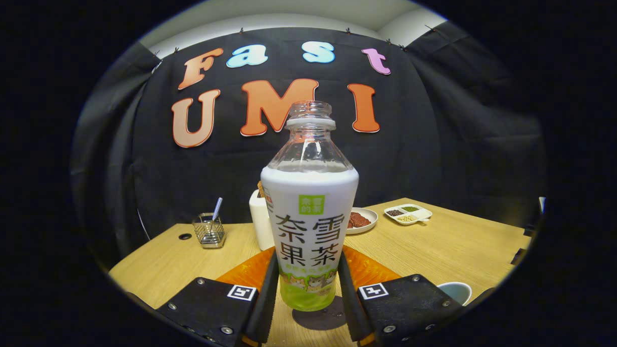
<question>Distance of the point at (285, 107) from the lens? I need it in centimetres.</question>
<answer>about 63.0 cm</answer>
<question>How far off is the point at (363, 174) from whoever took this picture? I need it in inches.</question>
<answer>about 28.4 in</answer>
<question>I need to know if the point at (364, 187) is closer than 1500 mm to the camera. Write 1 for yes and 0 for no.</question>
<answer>1</answer>
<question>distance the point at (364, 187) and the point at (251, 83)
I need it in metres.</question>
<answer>about 0.749 m</answer>
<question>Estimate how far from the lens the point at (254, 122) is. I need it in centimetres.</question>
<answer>about 60.9 cm</answer>
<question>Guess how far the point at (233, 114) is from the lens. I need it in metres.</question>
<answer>about 0.594 m</answer>
